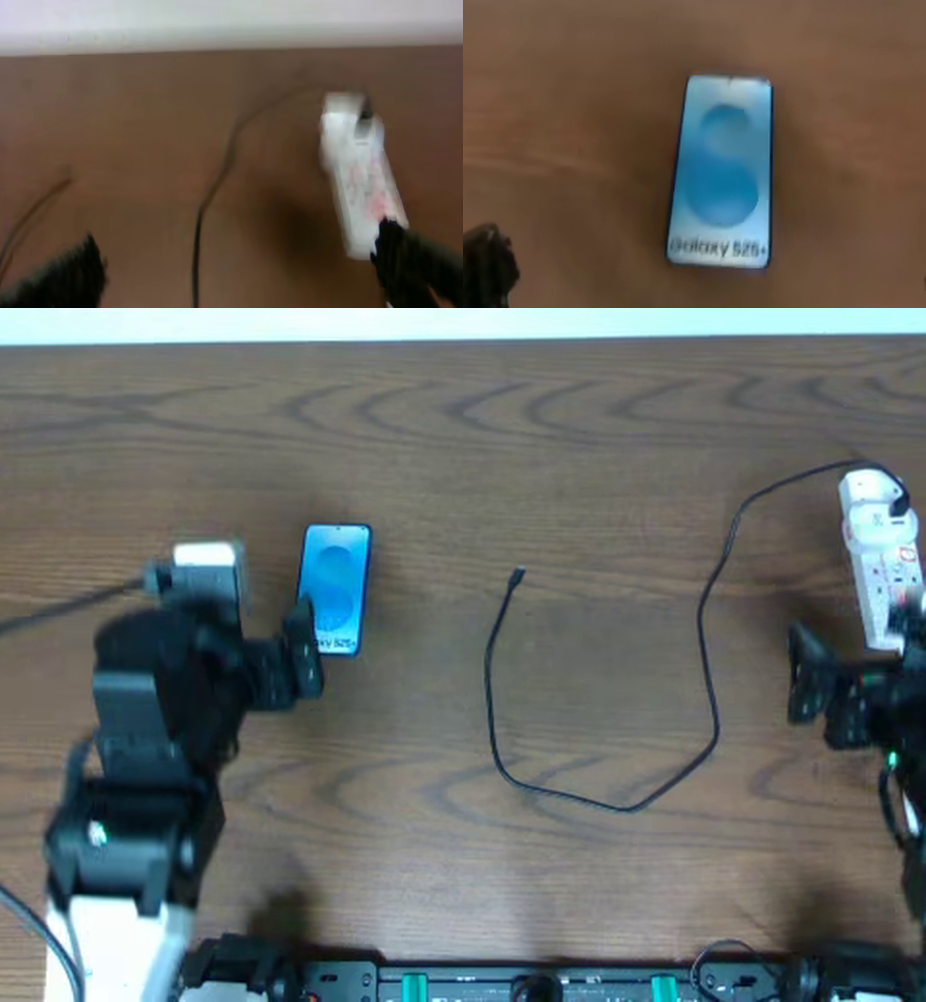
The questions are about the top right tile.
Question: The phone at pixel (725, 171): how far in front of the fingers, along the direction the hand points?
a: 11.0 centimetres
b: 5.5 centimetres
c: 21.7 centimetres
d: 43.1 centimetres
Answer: c

